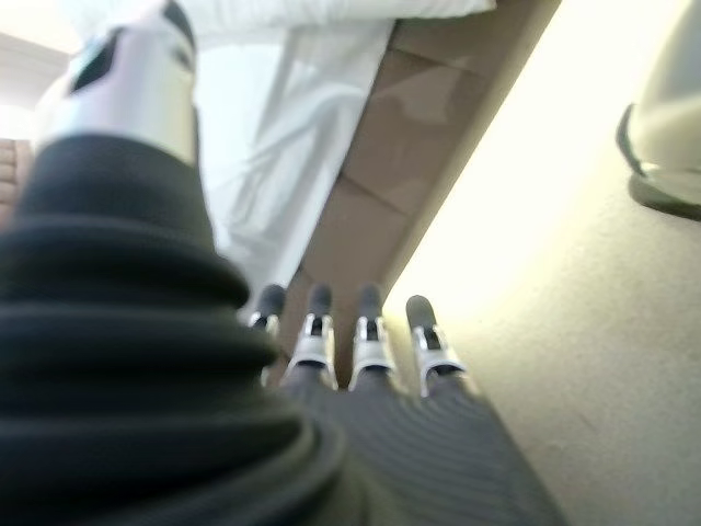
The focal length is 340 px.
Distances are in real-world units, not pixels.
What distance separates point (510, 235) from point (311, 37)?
0.453 metres

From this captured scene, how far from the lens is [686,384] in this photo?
46.0cm

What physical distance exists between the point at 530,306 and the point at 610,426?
189 mm

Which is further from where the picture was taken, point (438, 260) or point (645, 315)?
point (438, 260)

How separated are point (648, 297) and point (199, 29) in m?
0.781

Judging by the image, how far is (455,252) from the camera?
656 mm

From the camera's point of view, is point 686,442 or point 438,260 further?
point 438,260

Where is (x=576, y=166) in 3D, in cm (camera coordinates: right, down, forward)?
(39.5, -12.2, 55.3)

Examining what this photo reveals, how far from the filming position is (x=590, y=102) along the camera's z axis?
0.547 m

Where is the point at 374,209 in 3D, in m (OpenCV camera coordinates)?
(0.077, -0.054, 0.555)

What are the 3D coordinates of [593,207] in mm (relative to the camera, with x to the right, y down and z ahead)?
(408, -54, 537)

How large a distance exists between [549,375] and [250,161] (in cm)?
58.4

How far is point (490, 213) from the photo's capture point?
62.5 cm

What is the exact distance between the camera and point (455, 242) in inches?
25.76

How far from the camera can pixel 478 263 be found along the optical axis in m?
0.632

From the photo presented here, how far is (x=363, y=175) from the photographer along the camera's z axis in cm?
56.6

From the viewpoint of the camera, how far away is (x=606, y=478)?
502 mm

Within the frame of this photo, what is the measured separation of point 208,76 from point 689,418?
2.813 ft

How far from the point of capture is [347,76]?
53.2cm

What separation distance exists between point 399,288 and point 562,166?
331 mm
